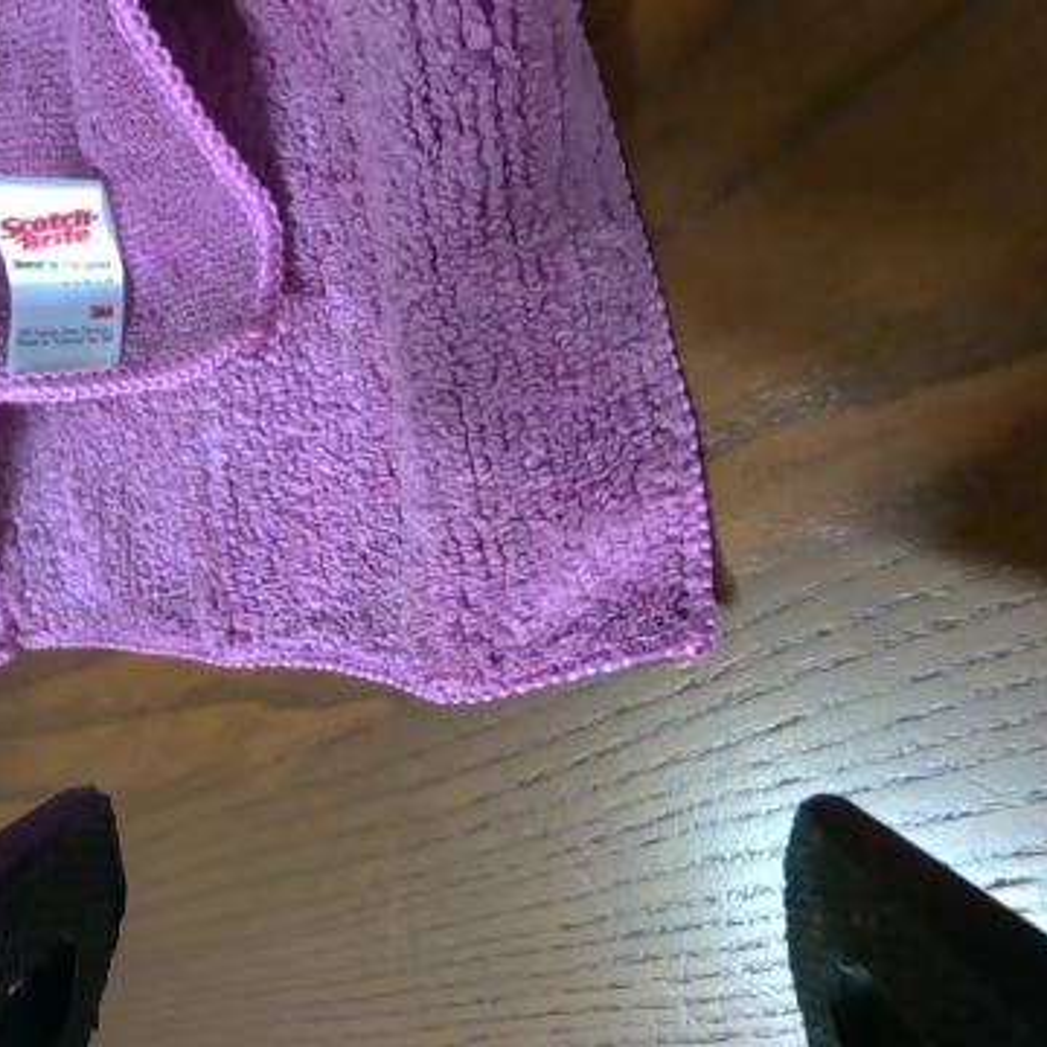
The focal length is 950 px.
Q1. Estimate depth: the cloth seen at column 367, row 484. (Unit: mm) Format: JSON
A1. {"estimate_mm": 162}

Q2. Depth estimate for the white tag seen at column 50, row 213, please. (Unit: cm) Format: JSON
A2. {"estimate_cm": 15.9}

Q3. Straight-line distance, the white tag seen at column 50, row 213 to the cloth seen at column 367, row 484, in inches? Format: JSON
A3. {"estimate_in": 2.8}

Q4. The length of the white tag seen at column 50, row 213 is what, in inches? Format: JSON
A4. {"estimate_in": 1.3}

